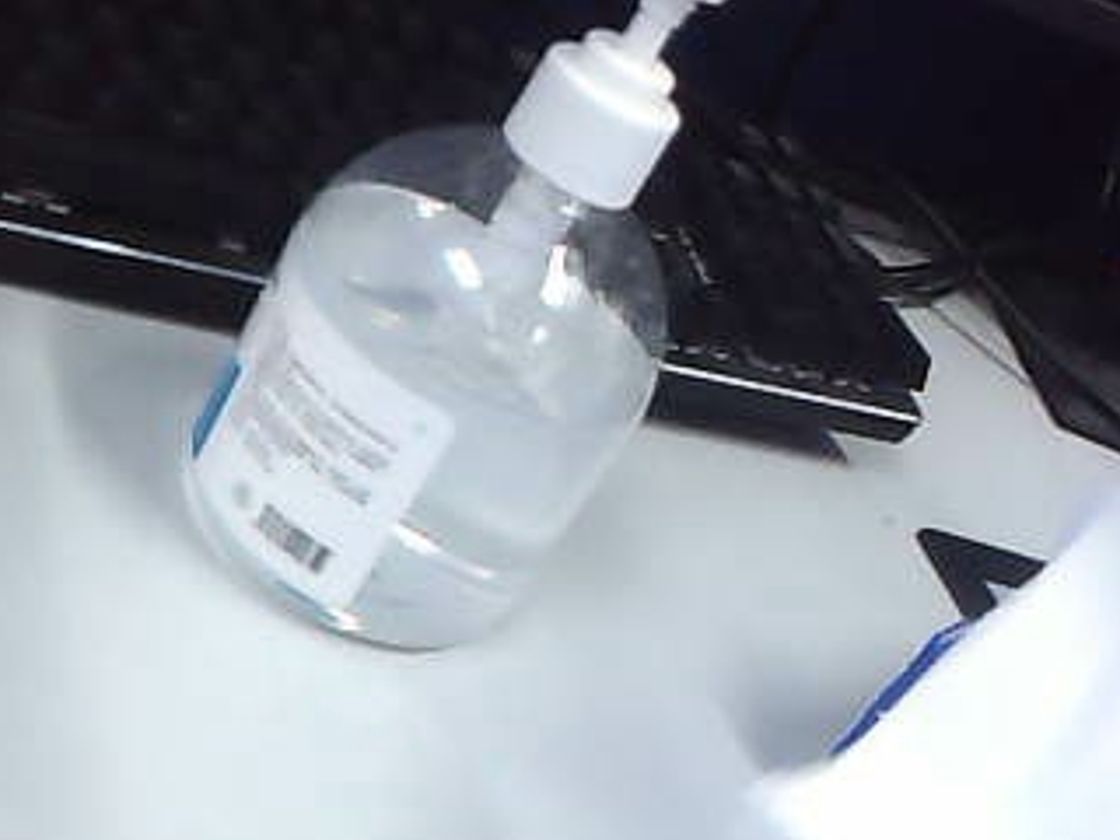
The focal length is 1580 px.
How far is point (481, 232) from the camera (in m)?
0.310
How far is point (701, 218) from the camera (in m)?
0.522
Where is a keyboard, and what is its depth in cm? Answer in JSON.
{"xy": [204, 71], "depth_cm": 42.9}
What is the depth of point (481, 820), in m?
0.325
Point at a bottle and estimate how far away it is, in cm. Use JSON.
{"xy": [432, 407], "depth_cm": 31.0}
